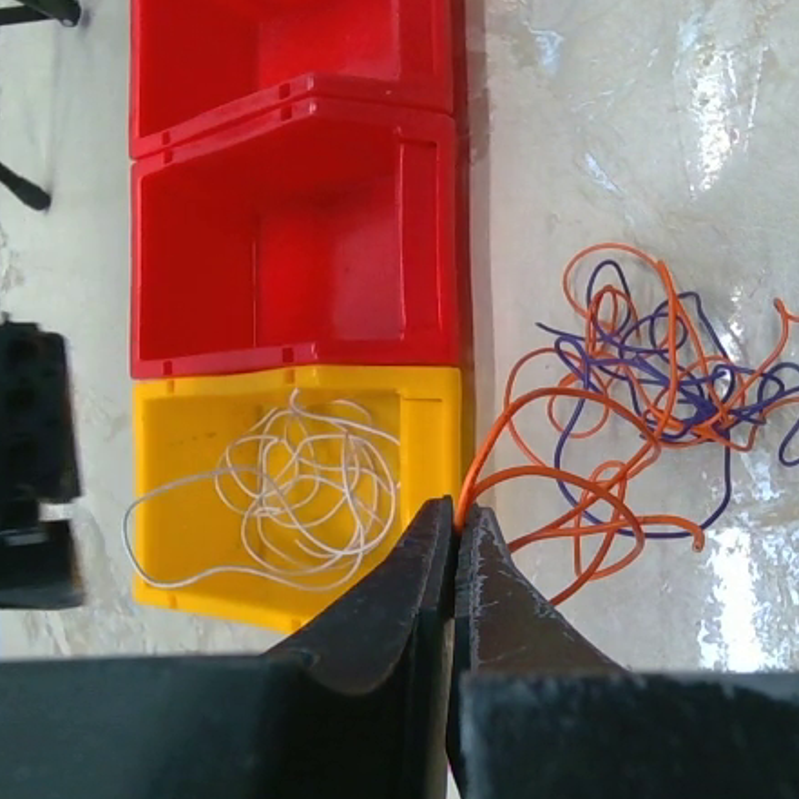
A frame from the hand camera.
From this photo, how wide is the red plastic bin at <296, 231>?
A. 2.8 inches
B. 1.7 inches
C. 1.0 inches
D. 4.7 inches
D.
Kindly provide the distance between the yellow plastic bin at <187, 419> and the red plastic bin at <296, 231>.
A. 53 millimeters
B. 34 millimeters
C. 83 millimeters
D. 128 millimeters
D.
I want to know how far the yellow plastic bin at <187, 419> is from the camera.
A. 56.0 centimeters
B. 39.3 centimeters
B.
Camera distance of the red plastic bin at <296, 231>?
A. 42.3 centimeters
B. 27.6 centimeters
A.
